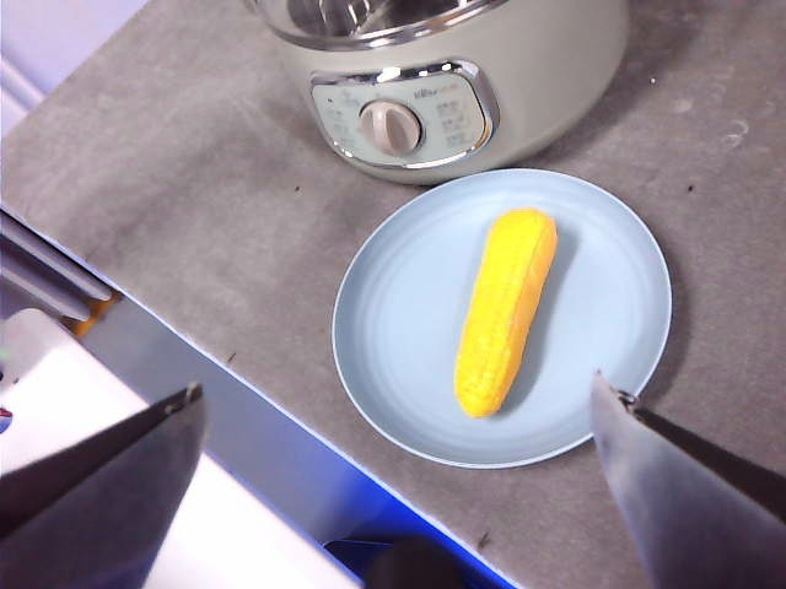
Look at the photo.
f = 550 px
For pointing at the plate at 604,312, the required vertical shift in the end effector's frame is down.
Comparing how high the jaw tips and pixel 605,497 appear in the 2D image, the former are higher.
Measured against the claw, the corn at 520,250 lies right.
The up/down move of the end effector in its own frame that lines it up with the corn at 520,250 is 0.022m down.
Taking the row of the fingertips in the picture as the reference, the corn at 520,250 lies above it.
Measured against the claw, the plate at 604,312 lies right.
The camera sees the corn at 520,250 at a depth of 0.323m.
